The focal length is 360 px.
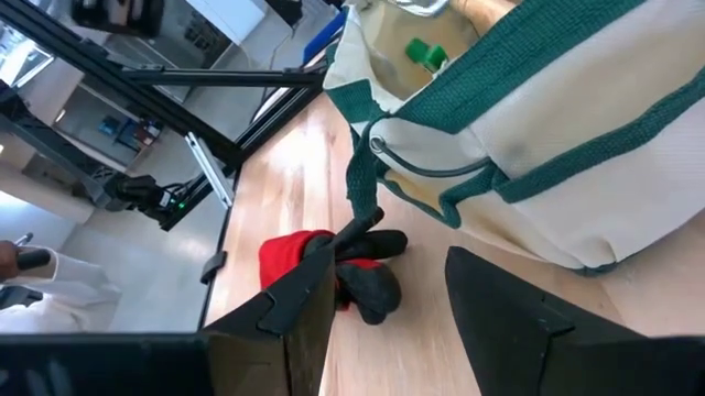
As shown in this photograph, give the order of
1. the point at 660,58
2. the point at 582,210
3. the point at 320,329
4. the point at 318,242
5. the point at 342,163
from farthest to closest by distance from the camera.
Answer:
the point at 342,163
the point at 318,242
the point at 582,210
the point at 660,58
the point at 320,329

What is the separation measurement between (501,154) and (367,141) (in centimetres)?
5.3

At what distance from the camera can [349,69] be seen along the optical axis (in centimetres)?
19.3

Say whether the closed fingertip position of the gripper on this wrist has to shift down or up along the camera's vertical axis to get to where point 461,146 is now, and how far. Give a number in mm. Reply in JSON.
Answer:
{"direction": "up", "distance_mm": 37}

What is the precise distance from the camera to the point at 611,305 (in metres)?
0.175

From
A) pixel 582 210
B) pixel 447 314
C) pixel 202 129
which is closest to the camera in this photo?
pixel 582 210

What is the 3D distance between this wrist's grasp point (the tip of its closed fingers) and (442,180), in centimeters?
4.8

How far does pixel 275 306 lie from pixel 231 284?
16.93 inches

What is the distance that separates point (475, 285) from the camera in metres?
0.084

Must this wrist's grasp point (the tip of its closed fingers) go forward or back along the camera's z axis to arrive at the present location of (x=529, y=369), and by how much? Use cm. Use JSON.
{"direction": "back", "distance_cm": 4.5}

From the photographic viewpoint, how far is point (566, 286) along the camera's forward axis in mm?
193

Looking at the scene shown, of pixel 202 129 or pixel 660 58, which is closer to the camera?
pixel 660 58

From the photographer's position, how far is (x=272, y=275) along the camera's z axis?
1.013 feet

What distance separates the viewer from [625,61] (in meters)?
0.104

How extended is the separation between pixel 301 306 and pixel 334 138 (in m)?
0.422

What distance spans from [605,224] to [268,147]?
0.572 m

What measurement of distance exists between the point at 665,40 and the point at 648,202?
0.058 metres

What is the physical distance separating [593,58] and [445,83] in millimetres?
42

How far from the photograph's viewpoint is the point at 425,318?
24.4cm

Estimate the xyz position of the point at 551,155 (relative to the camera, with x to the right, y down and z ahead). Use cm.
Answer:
(6.6, -1.5, 11.9)

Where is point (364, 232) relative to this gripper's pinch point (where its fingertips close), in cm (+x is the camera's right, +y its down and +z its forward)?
(-0.2, 0.6, 16.2)

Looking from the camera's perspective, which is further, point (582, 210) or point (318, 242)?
point (318, 242)

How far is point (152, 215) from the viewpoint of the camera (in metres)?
0.777

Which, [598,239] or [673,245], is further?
[673,245]

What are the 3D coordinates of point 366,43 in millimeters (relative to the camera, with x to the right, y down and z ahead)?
(8, -92, 209)

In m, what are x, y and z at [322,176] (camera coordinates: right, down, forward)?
(-0.038, -0.029, 0.446)

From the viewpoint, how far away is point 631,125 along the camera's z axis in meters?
0.108
